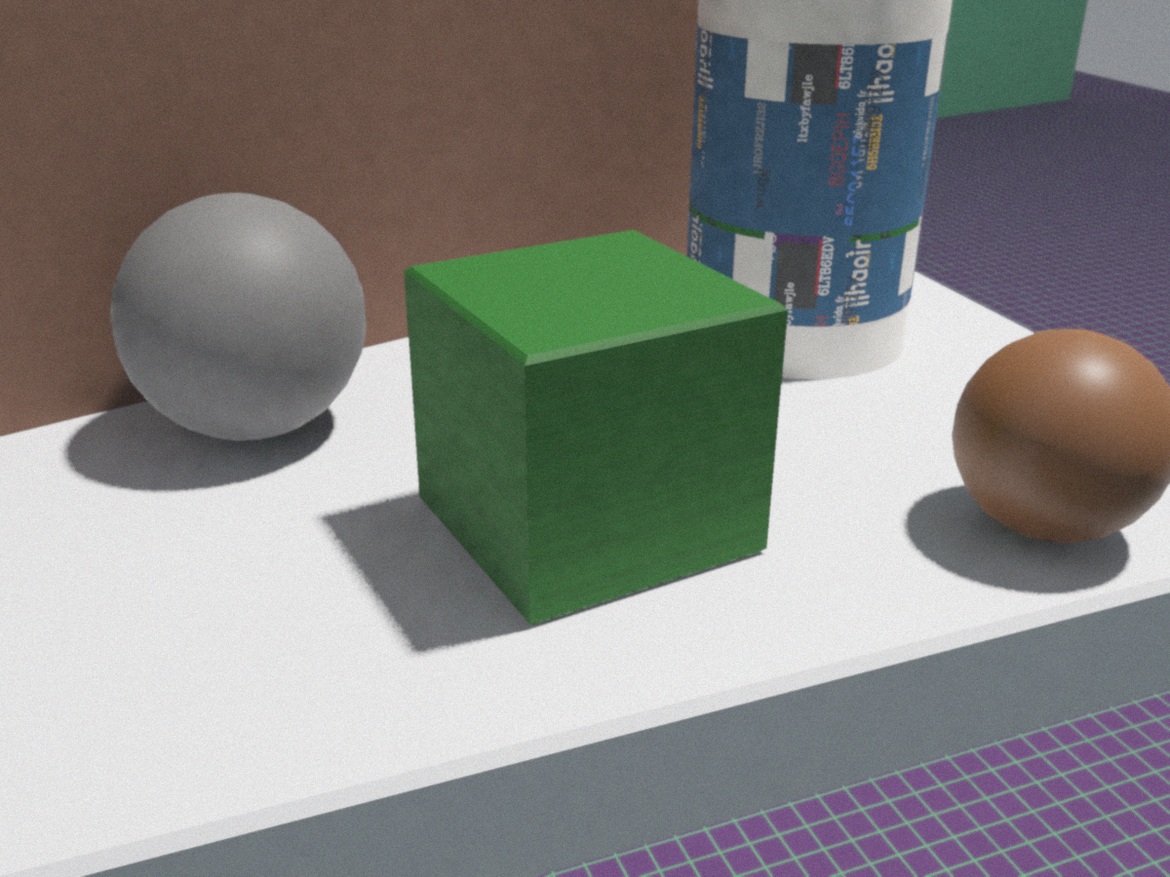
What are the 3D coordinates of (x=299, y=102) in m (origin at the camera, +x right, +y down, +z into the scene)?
(-0.071, -0.084, 0.294)

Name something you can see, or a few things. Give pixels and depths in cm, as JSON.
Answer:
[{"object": "cube", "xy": [594, 415], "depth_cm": 20.1}]

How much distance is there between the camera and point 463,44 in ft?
1.031

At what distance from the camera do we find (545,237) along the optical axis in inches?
13.93

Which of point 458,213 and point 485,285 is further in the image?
point 458,213

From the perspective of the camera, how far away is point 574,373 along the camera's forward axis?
19.5 centimetres

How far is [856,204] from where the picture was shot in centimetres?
29.2

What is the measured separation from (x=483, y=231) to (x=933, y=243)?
315.9cm

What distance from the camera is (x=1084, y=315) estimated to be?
9.170 ft

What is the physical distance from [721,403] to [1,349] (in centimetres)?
17.2

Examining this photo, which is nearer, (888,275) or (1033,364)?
(1033,364)

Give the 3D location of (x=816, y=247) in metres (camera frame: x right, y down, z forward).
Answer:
(0.059, -0.048, 0.297)

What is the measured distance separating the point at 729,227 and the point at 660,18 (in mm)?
84

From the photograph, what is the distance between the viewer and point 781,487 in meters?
0.261

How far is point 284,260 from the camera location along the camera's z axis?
252 millimetres

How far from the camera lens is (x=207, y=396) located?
0.828 ft

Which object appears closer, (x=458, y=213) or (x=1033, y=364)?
(x=1033, y=364)

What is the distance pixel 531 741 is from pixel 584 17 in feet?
0.730
